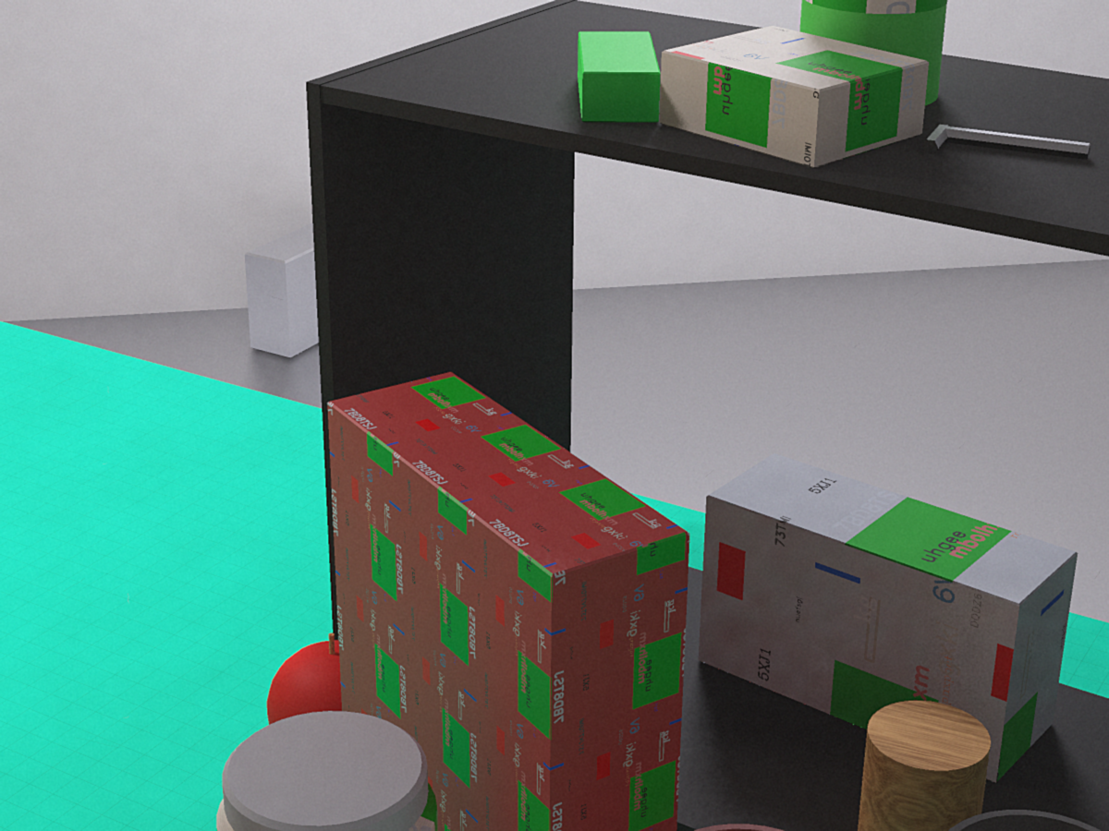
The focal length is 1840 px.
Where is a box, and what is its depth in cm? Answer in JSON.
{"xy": [793, 94], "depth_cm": 68.3}
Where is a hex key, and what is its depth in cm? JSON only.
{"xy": [1005, 142], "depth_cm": 70.9}
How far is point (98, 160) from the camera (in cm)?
363.6
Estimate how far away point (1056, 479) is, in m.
3.135
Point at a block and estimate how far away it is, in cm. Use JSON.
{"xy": [618, 78], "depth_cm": 73.2}
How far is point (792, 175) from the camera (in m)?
0.680
